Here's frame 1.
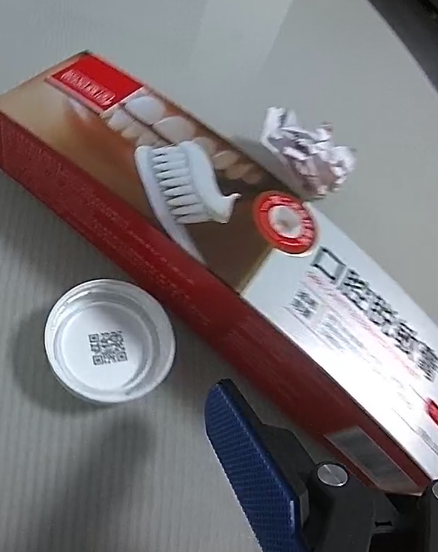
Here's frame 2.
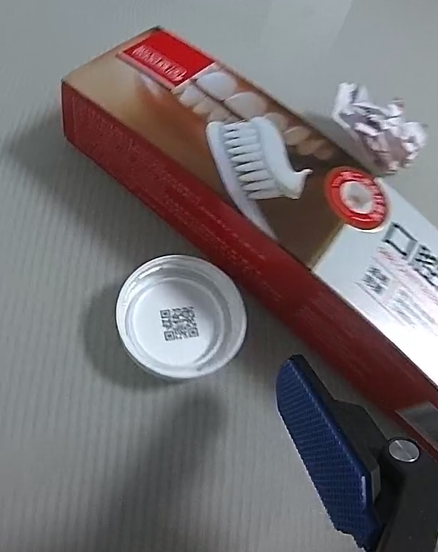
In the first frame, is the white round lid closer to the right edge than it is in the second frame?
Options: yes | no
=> no
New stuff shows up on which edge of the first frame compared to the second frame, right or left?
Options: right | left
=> right
